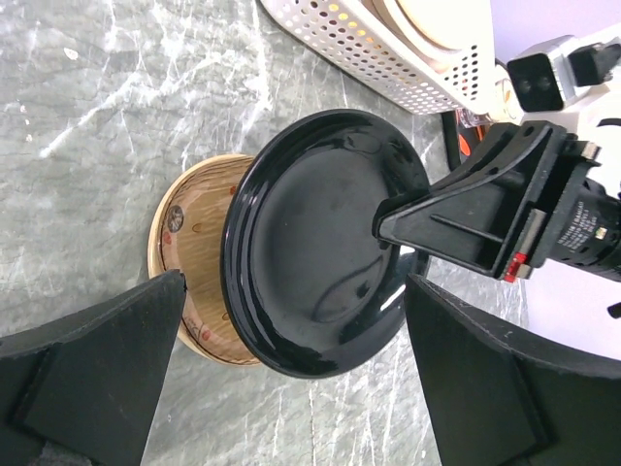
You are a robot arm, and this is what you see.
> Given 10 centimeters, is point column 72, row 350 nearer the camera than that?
Yes
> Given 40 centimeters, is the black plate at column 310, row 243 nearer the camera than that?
Yes
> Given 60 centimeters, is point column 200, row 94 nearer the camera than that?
Yes
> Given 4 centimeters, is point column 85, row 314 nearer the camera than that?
No
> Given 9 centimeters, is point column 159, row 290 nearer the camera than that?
No
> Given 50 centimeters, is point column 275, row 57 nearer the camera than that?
Yes
